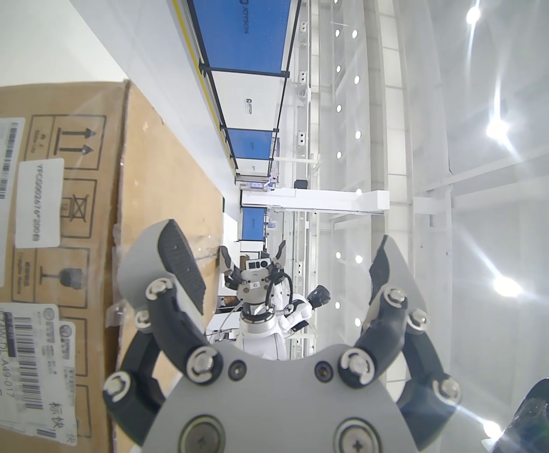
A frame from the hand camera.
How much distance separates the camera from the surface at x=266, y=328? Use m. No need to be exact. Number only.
0.40
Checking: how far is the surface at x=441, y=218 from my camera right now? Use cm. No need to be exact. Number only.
447
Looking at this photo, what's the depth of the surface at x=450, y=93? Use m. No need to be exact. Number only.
3.96
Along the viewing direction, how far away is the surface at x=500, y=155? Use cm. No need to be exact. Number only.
322
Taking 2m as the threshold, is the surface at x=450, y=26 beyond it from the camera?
yes
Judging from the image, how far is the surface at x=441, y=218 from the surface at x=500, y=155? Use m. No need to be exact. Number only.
1.64
